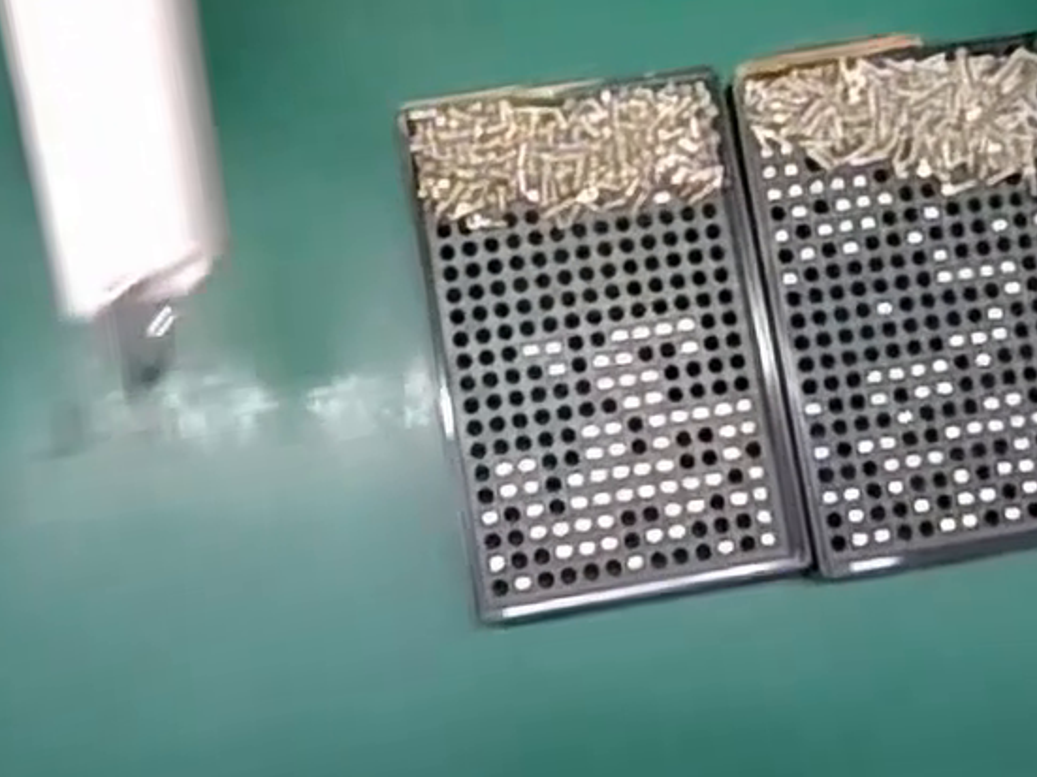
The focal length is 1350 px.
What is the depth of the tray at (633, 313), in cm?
35.7
